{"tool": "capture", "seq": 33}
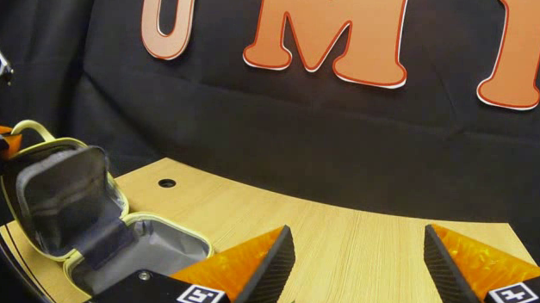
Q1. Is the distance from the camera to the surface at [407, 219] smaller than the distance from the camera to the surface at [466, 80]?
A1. No

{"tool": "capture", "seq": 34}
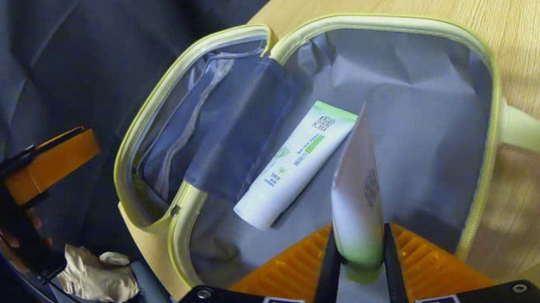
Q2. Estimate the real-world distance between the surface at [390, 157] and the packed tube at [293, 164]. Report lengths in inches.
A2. 3.5 inches

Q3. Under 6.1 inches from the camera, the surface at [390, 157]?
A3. No

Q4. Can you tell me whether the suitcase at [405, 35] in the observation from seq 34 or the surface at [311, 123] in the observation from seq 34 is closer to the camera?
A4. The suitcase at [405, 35] in the observation from seq 34

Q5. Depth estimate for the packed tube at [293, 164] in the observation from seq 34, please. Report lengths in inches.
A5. 10.2 inches

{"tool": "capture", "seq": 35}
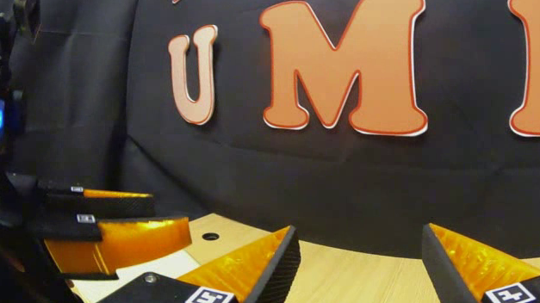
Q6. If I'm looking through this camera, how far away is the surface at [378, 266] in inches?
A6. 24.0 inches

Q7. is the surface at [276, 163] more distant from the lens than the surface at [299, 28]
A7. Yes

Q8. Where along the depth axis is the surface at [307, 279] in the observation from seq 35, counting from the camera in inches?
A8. 23.7 inches

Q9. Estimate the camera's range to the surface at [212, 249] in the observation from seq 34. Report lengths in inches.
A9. 10.1 inches

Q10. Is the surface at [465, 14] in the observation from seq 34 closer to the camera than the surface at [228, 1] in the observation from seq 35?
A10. Yes

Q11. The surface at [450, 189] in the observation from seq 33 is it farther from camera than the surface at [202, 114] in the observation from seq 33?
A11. No

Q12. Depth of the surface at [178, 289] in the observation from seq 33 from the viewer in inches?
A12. 3.5 inches

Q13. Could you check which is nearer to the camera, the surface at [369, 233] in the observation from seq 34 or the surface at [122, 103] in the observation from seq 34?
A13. The surface at [369, 233] in the observation from seq 34

